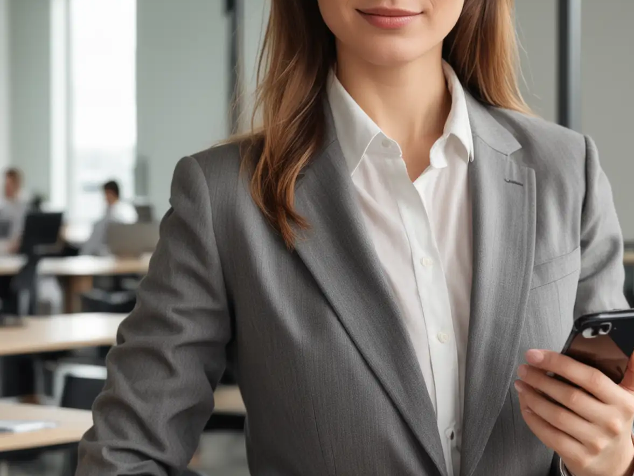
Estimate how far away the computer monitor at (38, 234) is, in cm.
811.7
